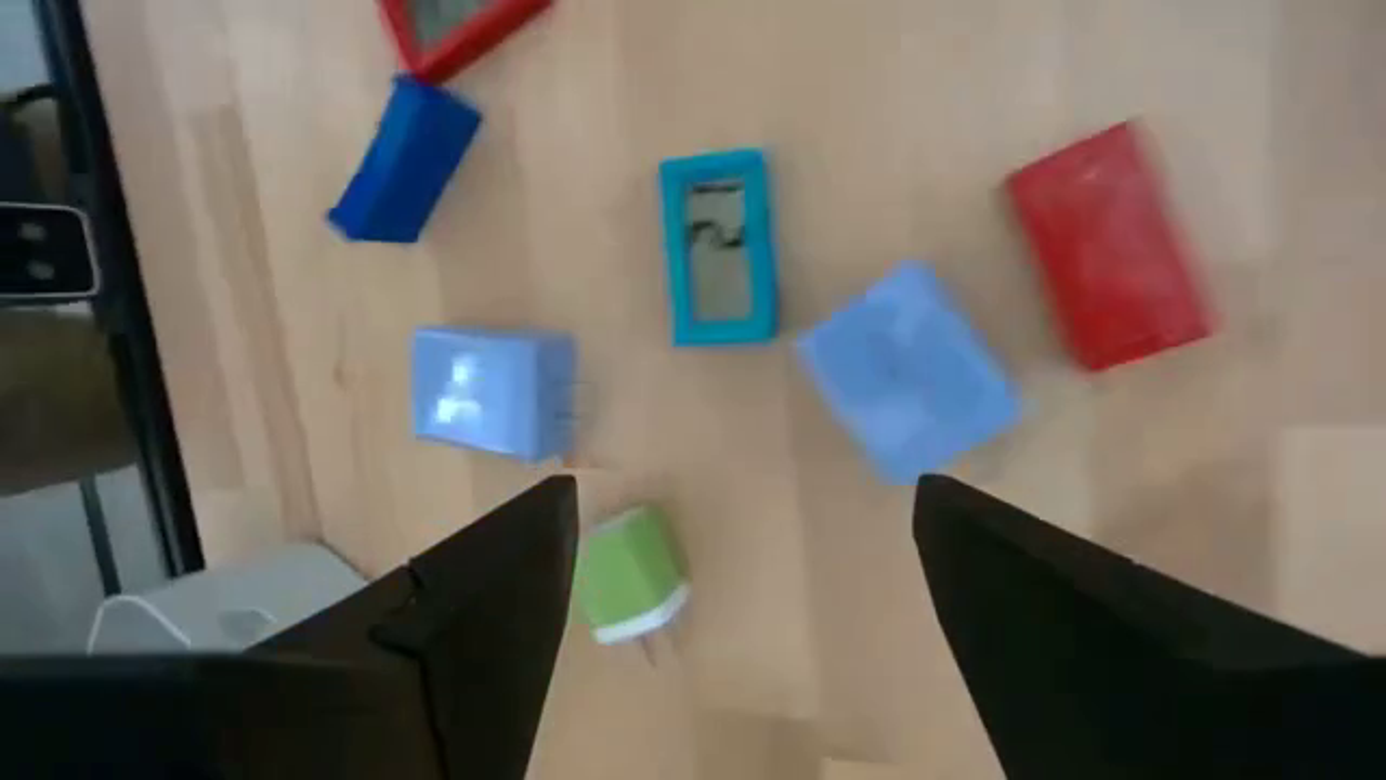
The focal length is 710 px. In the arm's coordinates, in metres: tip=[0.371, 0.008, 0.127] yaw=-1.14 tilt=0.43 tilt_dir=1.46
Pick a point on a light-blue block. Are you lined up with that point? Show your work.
Light-blue block: at (904, 371)
Going straight down, the gripper lands at: (860, 396)
Offset right in the picture: about 0.011 m
Offset up in the picture: about 0.008 m
Picture right, in the arm's axes = (cos(yaw), sin(yaw)) = (cos(-1.14), sin(-1.14)) = (0.418, -0.909)
Picture up, in the arm's axes = (-sin(yaw), cos(yaw)) = (0.909, 0.418)
Move = offset right * picture right + offset up * picture up = 0.011 * (0.418, -0.909) + 0.008 * (0.909, 0.418) = (0.012, -0.007) m
New position = tip + move = (0.371, 0.008) + (0.012, -0.007) = (0.383, 0.001) m
Distance to move = sqrt(0.012^2 + (-0.007)^2) = 0.014 m
Lined up (within 0.02 m)? 0.014 < 0.02, so yes
